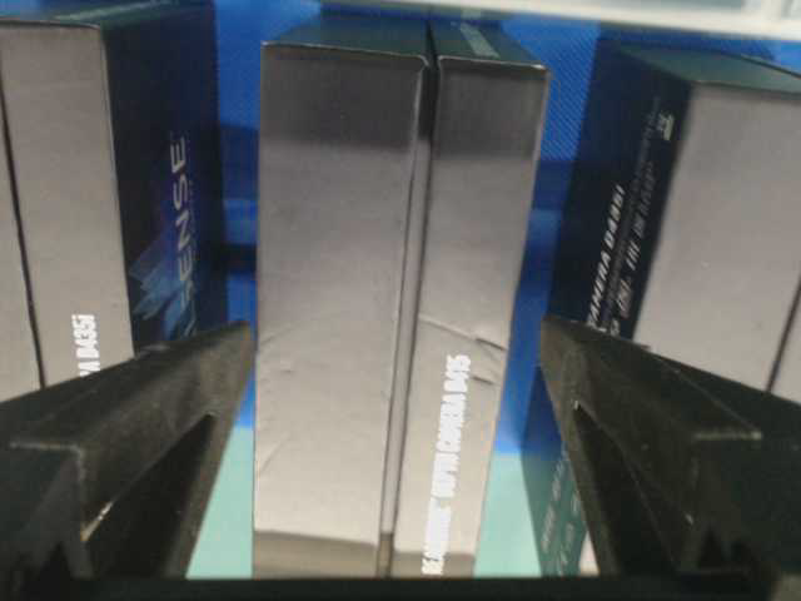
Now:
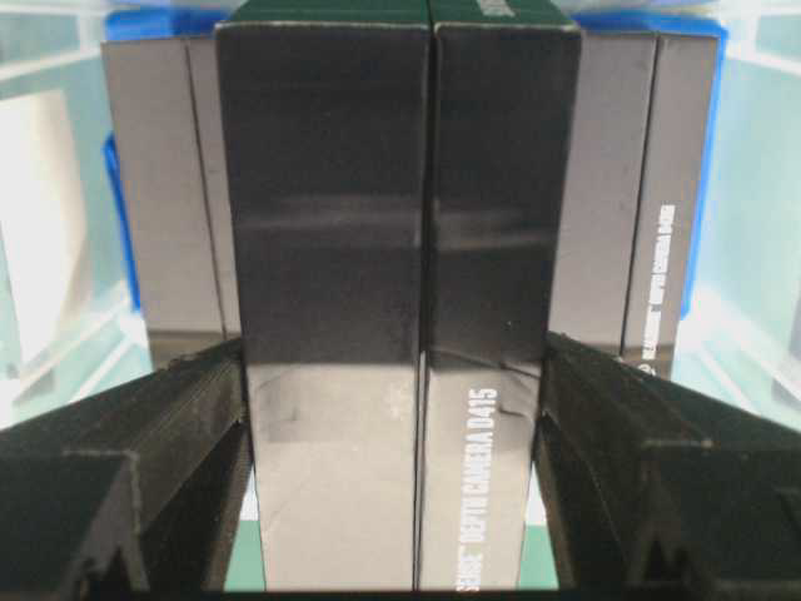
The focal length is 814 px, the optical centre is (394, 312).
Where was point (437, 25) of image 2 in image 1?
moved
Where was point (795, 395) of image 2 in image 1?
out of view
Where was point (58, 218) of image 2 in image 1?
out of view
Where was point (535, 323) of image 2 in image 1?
moved
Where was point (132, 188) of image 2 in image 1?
out of view
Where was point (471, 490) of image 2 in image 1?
moved
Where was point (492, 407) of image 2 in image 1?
moved
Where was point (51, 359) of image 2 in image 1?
out of view
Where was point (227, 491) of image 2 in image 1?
on the gripper
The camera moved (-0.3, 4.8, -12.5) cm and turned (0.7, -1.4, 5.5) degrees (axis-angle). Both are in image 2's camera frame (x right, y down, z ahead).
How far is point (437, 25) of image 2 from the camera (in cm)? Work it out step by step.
Match in image 1: it moved, so can't triangulate
Estimated depth ≈ 11.3 cm
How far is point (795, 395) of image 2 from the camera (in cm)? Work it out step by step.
Match in image 1: out of view, so can't triangulate
Estimated depth ≈ 31.7 cm
